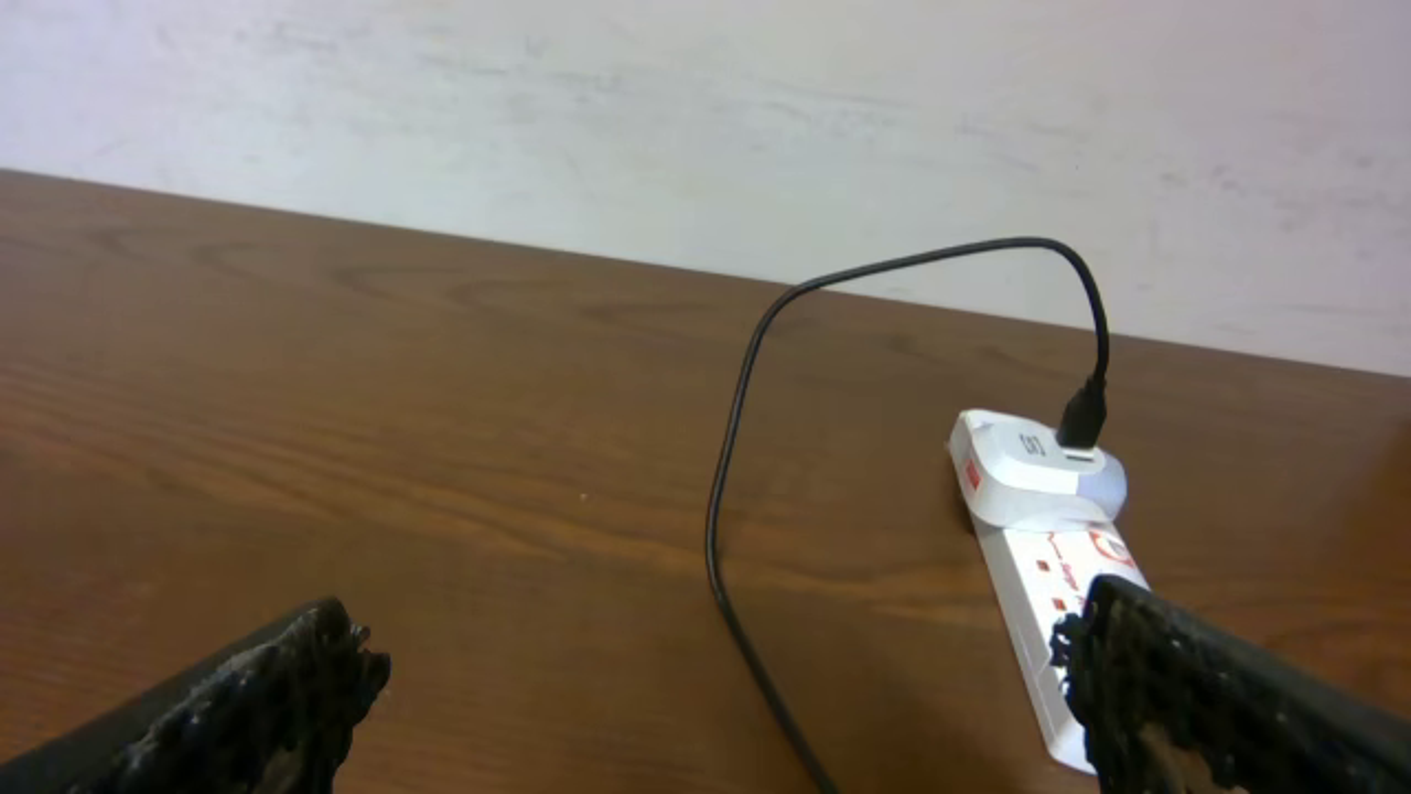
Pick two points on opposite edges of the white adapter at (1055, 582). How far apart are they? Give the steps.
Physical span: about 5.9 cm
Opposite edges: (1000, 601), (1130, 558)
Apparent span = sqrt((1130 - 1000)^2 + (601 - 558)^2) = 137 px
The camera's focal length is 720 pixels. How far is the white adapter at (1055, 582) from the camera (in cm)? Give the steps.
Depth = focal length * physical span / apparent span = 720 * 5.9 / 137 = 31.0 cm
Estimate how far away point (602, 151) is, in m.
0.576
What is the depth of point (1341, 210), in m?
0.538
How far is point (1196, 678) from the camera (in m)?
0.073
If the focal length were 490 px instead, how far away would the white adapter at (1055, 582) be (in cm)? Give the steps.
Depth = focal length * physical span / apparent span = 490 * 5.9 / 137 = 21.1 cm
